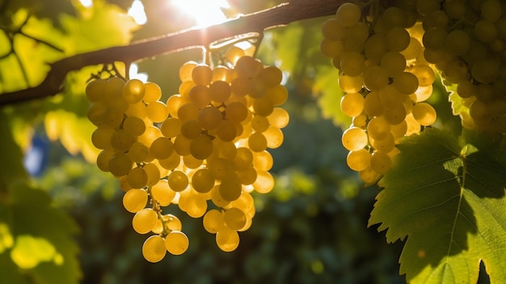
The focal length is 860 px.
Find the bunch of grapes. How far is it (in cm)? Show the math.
Pixel: (191, 146)
Endpoints: (124, 197), (280, 80)
Apparent size = √((280 - 124)² + (197 - 80)²) = 195 px
True size ≈ 13.5 cm
Depth = focal length · true size / apparent size = 860 · 13.5 / 195 = 59.5 cm
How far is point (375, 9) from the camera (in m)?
0.586
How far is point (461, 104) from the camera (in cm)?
62.0
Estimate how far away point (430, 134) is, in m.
0.625
